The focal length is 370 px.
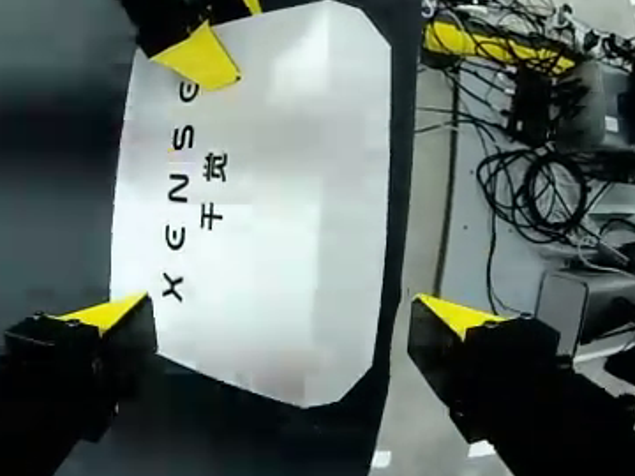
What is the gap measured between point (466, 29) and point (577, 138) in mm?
475

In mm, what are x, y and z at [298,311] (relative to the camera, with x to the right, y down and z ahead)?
(-7, 31, 157)

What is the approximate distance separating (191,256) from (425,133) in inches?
35.42

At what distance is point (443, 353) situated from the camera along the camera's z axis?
94 millimetres

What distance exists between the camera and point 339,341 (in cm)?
16.9

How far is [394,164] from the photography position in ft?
0.821

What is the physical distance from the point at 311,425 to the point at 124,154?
0.237m

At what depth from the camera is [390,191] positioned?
251 mm

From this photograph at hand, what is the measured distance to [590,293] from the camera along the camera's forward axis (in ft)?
2.387

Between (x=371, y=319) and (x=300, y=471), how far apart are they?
0.179m

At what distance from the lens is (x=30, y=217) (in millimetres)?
246

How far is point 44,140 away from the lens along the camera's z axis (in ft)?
0.791

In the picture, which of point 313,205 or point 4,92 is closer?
point 313,205

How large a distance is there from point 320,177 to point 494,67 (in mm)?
1010

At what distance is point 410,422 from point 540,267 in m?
0.614

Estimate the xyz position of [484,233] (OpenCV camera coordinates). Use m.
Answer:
(0.443, 0.003, 0.927)

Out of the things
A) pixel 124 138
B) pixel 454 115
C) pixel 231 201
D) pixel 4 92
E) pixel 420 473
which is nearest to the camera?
pixel 231 201

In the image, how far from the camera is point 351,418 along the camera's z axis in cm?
26.4

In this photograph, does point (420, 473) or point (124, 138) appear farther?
point (420, 473)

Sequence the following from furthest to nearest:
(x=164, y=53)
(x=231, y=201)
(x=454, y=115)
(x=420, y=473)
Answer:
(x=420, y=473) → (x=454, y=115) → (x=231, y=201) → (x=164, y=53)

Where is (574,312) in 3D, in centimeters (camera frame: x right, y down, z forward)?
(63.9, 21.9, 76.2)

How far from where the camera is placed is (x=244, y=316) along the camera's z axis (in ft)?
0.553

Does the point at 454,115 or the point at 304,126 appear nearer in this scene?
the point at 304,126
